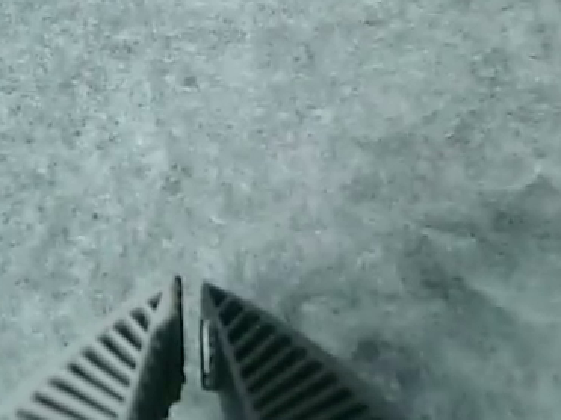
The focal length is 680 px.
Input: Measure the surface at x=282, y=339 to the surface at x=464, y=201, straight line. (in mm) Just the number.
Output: 99
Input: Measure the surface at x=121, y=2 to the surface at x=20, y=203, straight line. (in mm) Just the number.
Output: 75
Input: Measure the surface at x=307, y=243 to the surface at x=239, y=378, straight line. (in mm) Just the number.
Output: 86
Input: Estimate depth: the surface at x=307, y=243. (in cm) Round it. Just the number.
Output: 18
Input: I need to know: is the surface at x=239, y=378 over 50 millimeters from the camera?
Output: yes
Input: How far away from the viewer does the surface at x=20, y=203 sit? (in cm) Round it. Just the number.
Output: 19
